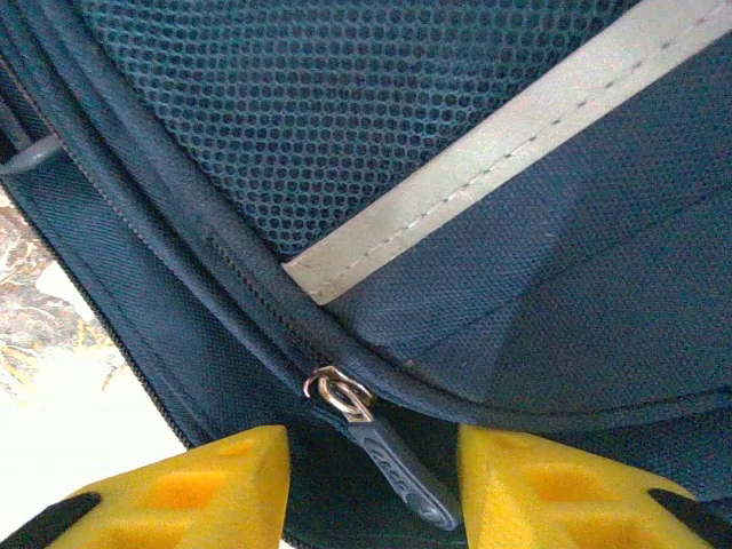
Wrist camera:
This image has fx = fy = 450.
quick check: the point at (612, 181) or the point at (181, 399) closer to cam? The point at (612, 181), I think.
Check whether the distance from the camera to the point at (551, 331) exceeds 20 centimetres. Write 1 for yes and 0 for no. 0
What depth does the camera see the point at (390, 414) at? Approximately 9.1 centimetres.
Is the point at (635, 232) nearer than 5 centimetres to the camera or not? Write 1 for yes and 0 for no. 0
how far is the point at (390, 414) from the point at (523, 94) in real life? About 6.4 centimetres.
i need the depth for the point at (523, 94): 6.7 centimetres.
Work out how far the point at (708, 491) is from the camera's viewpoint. The point at (708, 491) sits about 8.1 centimetres away.
